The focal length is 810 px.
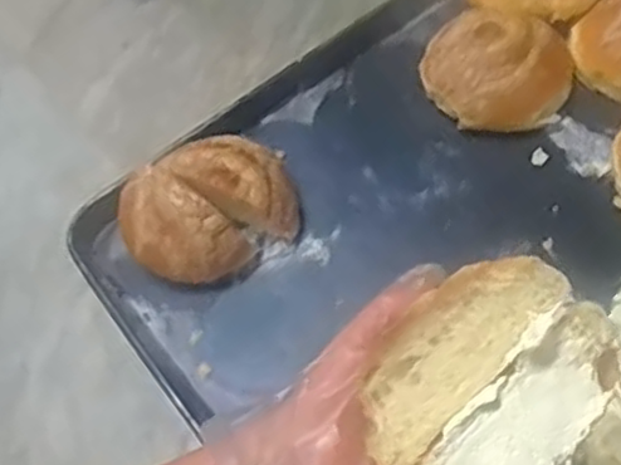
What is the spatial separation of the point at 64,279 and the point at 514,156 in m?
1.148

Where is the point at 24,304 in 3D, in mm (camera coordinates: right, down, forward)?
(-529, 139, 1644)

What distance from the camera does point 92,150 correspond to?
5.719ft

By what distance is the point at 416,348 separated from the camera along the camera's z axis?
38.9 centimetres

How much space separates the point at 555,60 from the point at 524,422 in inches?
17.07

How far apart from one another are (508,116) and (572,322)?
1.226 feet

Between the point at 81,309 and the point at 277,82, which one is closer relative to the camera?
the point at 277,82

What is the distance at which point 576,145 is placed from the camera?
2.377 feet

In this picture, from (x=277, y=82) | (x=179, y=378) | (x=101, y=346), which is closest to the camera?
(x=179, y=378)

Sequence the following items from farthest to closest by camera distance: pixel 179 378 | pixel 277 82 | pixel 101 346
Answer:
pixel 101 346 → pixel 277 82 → pixel 179 378

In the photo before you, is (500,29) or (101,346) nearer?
(500,29)

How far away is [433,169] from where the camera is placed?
0.738 m

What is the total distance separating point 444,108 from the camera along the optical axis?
758 millimetres

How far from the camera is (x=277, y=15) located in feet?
6.633

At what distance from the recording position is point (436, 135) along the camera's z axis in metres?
0.750

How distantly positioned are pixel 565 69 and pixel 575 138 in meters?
0.064

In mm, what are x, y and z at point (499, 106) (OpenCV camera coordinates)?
(171, -114, 717)

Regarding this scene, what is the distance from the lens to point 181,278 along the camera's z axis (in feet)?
2.277

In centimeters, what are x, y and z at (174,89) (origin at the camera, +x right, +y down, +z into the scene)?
(-28.2, -30.6, 182.8)

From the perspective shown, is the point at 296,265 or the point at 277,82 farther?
the point at 277,82

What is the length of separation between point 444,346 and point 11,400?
4.423 ft

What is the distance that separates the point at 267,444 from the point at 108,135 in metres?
1.503

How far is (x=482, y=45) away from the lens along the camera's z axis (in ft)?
2.339
